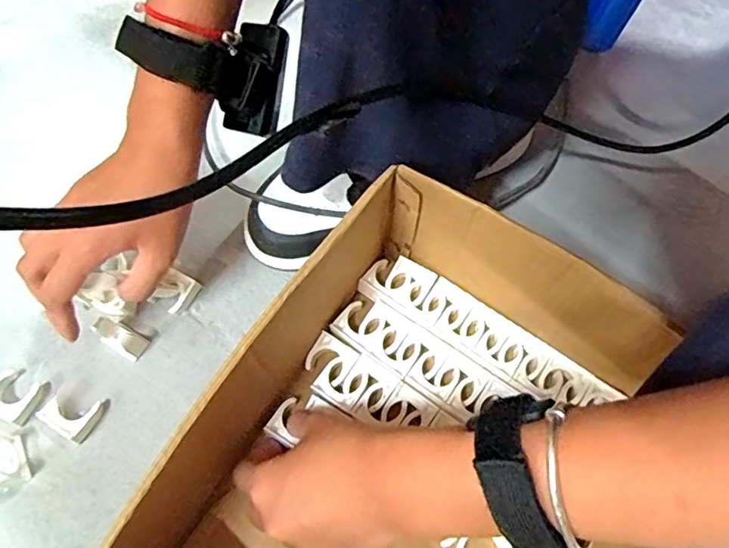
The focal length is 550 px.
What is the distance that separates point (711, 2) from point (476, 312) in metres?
0.439

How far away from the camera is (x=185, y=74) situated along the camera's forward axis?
31.5 centimetres

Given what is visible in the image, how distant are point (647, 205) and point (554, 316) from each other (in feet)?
0.576

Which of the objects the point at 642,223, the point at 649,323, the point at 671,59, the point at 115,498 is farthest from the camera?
the point at 671,59

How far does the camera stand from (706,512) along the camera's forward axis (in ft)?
0.557

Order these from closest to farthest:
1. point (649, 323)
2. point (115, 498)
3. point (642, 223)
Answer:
point (649, 323) → point (115, 498) → point (642, 223)

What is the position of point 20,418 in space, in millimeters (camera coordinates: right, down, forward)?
(-242, 102, 388)

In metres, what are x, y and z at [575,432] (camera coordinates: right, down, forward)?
(0.078, 0.059, 0.204)

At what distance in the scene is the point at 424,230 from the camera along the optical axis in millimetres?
372

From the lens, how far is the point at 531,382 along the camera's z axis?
386 millimetres

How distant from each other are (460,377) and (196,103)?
0.815 feet

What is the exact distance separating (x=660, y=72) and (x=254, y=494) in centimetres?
52.0

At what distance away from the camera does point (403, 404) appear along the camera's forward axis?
37.9cm

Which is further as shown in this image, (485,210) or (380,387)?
(380,387)

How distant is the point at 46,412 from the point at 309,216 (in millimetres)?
228

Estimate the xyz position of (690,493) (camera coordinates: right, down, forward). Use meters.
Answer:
(0.101, 0.068, 0.171)

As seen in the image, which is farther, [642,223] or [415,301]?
[642,223]

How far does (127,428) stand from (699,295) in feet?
1.462

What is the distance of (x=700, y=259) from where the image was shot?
17.55 inches

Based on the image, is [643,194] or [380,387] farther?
[643,194]

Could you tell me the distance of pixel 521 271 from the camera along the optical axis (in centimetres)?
35.0

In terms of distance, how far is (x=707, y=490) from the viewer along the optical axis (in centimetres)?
16.8

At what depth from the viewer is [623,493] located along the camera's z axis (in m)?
0.186
